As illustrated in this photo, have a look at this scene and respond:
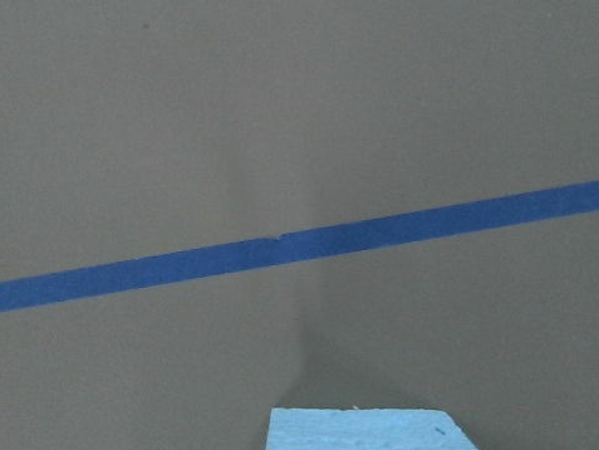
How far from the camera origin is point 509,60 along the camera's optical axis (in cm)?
20.0

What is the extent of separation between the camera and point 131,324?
7.79 inches

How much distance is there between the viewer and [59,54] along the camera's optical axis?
19.8cm

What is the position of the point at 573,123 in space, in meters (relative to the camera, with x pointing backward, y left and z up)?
(-0.200, -0.094, 0.035)

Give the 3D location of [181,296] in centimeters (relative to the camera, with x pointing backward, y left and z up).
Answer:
(-19.8, 4.0, -2.4)

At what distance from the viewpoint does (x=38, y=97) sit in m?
0.20

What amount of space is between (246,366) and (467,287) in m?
0.08

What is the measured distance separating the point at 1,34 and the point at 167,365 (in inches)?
4.96

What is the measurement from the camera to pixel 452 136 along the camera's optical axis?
199mm

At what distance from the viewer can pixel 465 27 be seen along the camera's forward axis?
7.86 inches

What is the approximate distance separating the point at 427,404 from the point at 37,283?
139 mm

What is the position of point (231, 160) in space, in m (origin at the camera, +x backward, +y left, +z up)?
(-0.199, 0.023, 0.022)

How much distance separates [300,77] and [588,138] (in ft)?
0.33

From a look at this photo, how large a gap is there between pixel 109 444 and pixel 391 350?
0.10 metres

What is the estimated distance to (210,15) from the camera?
199mm

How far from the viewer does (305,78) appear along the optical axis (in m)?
0.20

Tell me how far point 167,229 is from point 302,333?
0.06 m

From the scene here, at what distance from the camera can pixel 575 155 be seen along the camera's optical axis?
20.0cm
